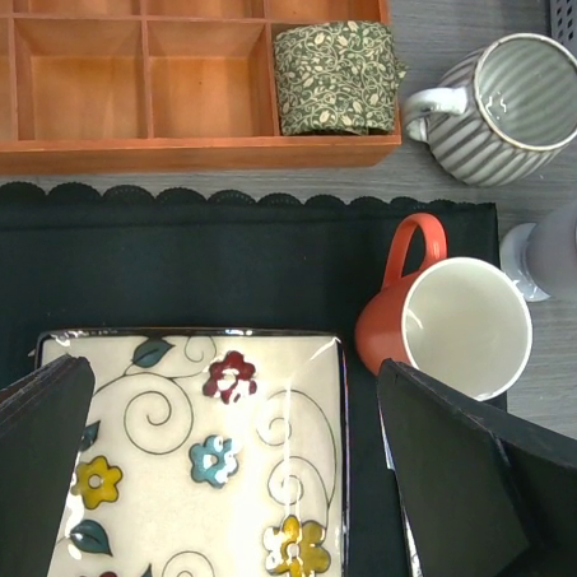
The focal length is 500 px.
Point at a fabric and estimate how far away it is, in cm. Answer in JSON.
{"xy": [340, 73], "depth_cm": 31.6}
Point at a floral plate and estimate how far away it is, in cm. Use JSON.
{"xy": [208, 497], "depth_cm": 34.1}
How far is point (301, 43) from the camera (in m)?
0.32
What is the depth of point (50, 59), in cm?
35.6
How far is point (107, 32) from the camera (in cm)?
33.7
